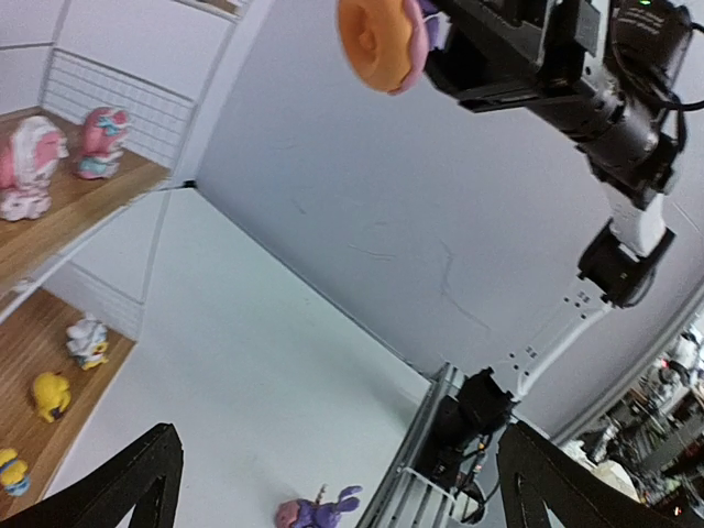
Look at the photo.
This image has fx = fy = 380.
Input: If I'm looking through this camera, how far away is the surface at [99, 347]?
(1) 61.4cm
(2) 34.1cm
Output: 2
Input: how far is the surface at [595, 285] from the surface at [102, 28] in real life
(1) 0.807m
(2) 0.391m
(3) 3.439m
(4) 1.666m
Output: 1
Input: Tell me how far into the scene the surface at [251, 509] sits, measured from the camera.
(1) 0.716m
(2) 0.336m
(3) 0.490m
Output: 2
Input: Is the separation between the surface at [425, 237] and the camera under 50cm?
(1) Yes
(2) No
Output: 2
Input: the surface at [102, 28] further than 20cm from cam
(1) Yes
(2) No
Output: 1
